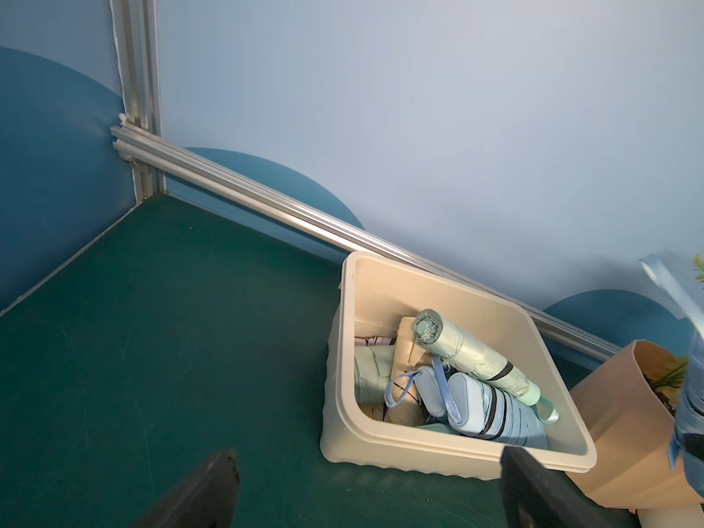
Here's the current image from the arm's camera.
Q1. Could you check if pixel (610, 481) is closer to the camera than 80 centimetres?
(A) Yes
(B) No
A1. A

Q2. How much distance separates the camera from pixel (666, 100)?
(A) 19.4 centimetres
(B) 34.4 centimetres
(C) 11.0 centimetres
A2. B

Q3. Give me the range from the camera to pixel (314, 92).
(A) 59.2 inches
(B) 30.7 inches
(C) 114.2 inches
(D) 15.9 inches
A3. D

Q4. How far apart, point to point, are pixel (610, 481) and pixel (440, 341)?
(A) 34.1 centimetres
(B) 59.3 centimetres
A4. A

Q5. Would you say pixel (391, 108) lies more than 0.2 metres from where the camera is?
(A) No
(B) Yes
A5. B

